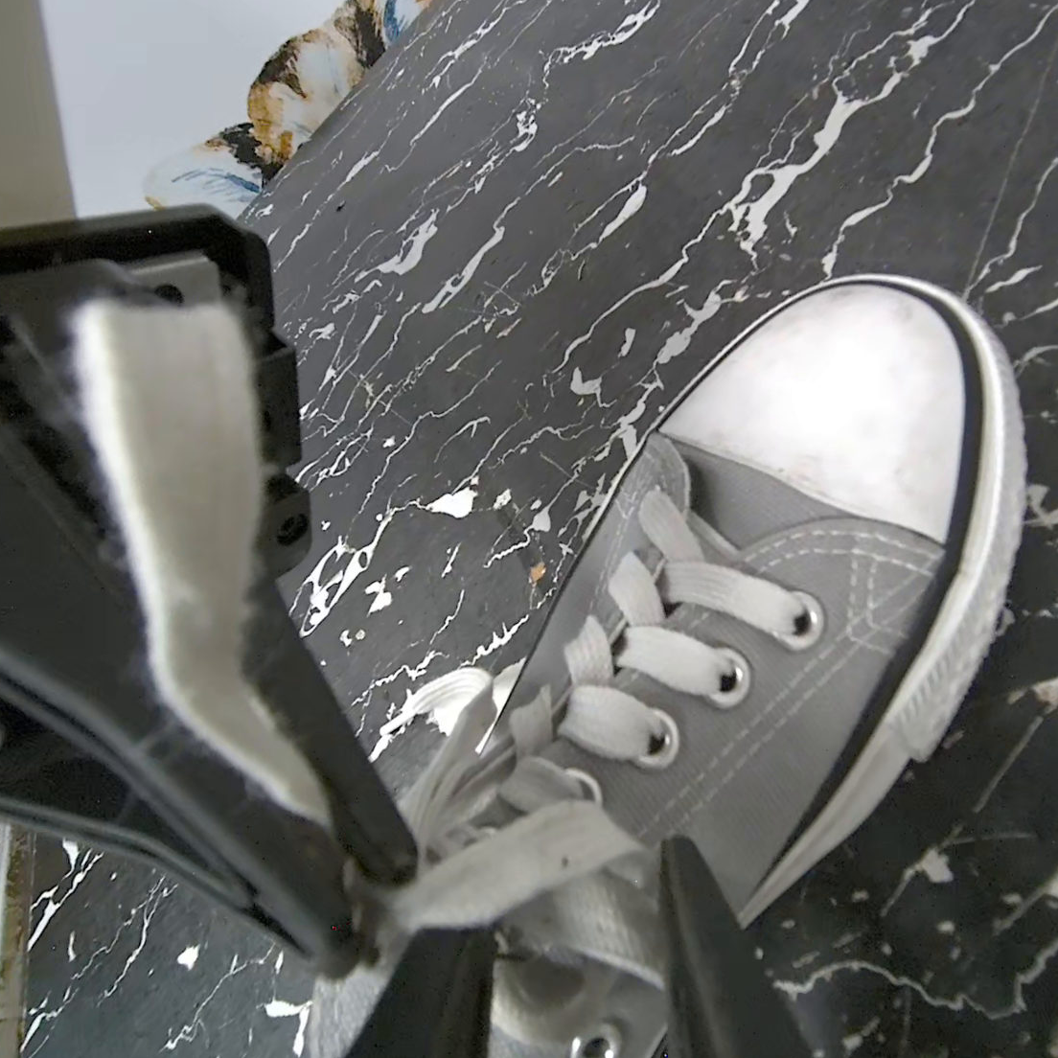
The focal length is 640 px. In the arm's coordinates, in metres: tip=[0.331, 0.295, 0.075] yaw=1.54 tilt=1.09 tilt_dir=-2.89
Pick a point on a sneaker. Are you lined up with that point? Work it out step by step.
Sneaker: pixel (756, 656)
Spot straight below the gripper: (734, 895)
Offset right in the picture ≈ 0.019 m
Offset up in the picture ≈ 0.036 m
Picture right, in the arm's axes = (cos(yaw), sin(yaw)) = (cos(1.54), sin(1.54)) = (0.031, 1.000)
Picture up, in the arm's axes = (-sin(yaw), cos(yaw)) = (-1.000, 0.031)
Move = offset right × picture right + offset up × picture up = 0.019 × (0.031, 1.000) + 0.036 × (-1.000, 0.031) = (-0.035, 0.020) m
New position = tip + move = (0.331, 0.295) + (-0.035, 0.020) = (0.296, 0.315) m
Length of the move = √((-0.035)² + 0.020²) = 0.040 m
Lined up (within 0.02 m)? 0.040 ≥ 0.02, so no
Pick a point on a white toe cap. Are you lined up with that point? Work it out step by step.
White toe cap: pixel (833, 402)
Spot straight below the gripper: (734, 895)
Offset right in the picture ≈ 0.043 m
Offset up in the picture ≈ 0.092 m
Picture right, in the arm's axes = (cos(yaw), sin(yaw)) = (cos(1.54), sin(1.54)) = (0.031, 1.000)
Picture up, in the arm's axes = (-sin(yaw), cos(yaw)) = (-1.000, 0.031)
Move = offset right × picture right + offset up × picture up = 0.043 × (0.031, 1.000) + 0.092 × (-1.000, 0.031) = (-0.091, 0.046) m
New position = tip + move = (0.331, 0.295) + (-0.091, 0.046) = (0.240, 0.341) m
Length of the move = √((-0.091)² + 0.046²) = 0.102 m
Lined up (within 0.02 m)? 0.102 ≥ 0.02, so no
